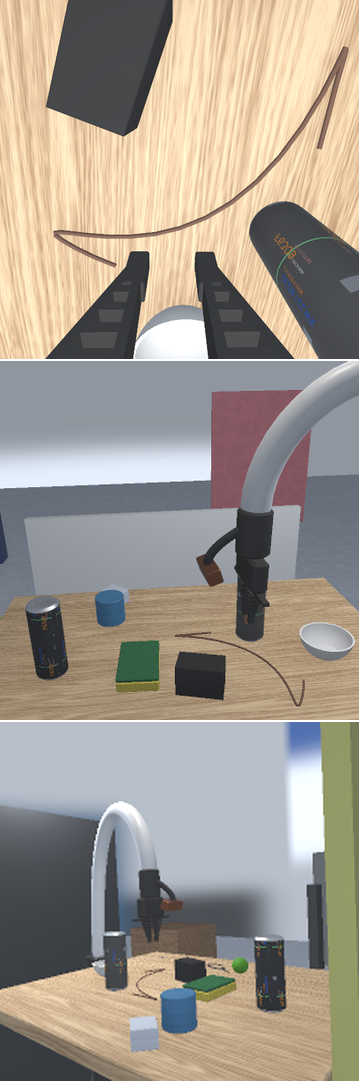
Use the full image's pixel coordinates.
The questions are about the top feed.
For a straight-on approach to the can, what lateral and vertical repositioning does the gripper need first?
1: 2.9 in to the right, 1.0 in up
2: 2.9 in to the right, 1.0 in down
3: 2.9 in to the left, 1.0 in down
4: 2.9 in to the left, 1.0 in up
Answer:
2
How far is it, along the gripper's heading, from the fingertips to the can?
1: 0.7 in
2: 1.2 in
Answer:
1
Does the TCP fall short of the bowl after 7 in along its heading?
1: No
2: Yes
Answer:
1
